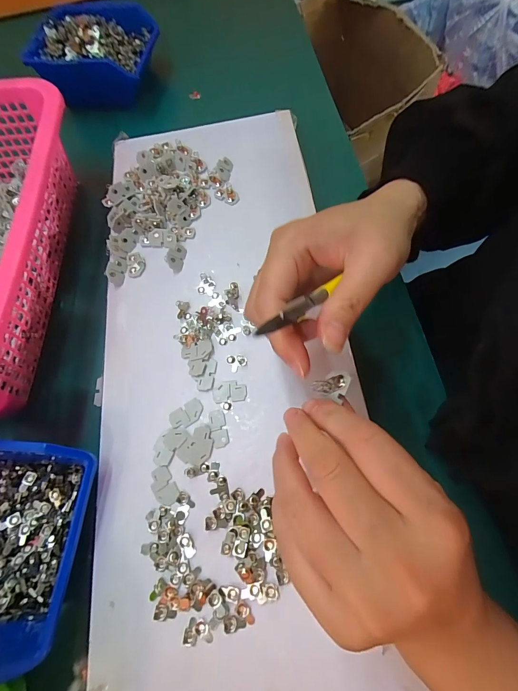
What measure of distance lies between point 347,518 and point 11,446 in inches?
8.54

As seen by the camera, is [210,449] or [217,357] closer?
[210,449]

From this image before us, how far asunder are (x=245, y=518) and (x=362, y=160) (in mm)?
830

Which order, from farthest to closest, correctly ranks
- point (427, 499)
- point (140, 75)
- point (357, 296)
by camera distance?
point (140, 75) → point (357, 296) → point (427, 499)

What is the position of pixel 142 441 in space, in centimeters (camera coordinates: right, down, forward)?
(-8.8, 7.2, 25.2)

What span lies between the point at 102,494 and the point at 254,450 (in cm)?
11.6

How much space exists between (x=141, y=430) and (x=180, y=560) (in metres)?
0.092

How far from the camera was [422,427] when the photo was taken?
251 mm

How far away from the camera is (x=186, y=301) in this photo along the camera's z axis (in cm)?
28.9

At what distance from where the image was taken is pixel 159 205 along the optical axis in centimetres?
31.9

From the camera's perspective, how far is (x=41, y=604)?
0.226 metres

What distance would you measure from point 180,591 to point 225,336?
17.8 cm

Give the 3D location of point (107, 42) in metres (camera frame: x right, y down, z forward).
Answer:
(-0.179, -0.361, 0.375)

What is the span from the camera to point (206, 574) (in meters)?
0.219

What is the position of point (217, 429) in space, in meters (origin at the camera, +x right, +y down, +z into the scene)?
(-0.031, 0.063, 0.249)

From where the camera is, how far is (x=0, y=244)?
0.321 m

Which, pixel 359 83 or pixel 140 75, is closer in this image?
pixel 140 75

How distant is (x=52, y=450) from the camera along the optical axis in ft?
0.720

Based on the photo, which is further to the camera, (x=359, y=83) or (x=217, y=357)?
(x=359, y=83)

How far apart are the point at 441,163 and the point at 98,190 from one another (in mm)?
517

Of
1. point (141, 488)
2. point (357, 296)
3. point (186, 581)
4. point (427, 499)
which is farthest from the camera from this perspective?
point (141, 488)

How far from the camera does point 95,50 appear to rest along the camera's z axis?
1.199 ft

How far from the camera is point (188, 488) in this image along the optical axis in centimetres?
23.8
